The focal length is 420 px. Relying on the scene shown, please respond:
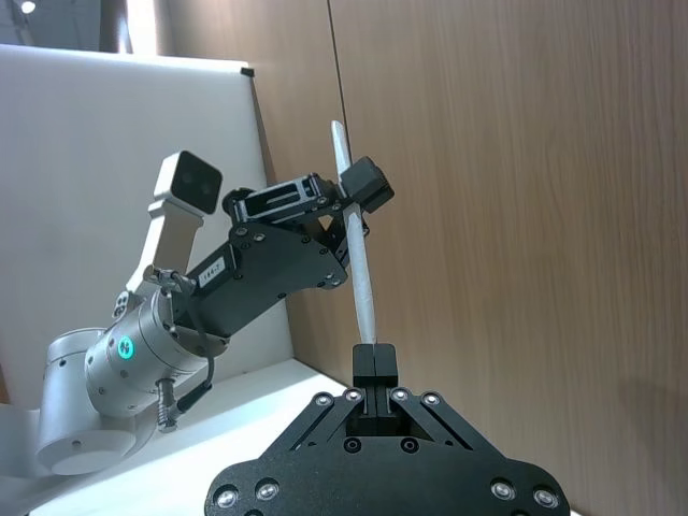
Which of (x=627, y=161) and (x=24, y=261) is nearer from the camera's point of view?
(x=627, y=161)

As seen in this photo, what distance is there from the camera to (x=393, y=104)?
1.811 feet

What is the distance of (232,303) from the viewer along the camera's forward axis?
0.24 meters

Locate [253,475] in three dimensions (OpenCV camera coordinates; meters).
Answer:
(-0.023, 0.053, 0.103)

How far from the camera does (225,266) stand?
22.8cm

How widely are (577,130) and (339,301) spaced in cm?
50.6

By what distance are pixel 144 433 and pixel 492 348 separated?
367 mm

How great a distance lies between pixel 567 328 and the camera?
40.1cm

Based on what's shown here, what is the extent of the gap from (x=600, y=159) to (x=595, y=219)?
0.05 meters

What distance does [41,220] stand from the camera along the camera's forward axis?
0.72 meters

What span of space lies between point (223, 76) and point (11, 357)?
25.75 inches

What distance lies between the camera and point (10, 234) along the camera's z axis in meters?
0.70

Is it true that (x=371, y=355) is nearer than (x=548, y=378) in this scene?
Yes

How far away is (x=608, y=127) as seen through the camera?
1.105 feet

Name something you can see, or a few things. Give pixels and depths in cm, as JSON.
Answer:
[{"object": "straw", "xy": [357, 254], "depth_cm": 20.2}]

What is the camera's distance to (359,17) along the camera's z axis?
1.901 feet

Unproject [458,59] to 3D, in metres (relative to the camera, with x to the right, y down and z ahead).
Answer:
(0.121, -0.214, 0.452)

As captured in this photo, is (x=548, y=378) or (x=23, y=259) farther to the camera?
(x=23, y=259)
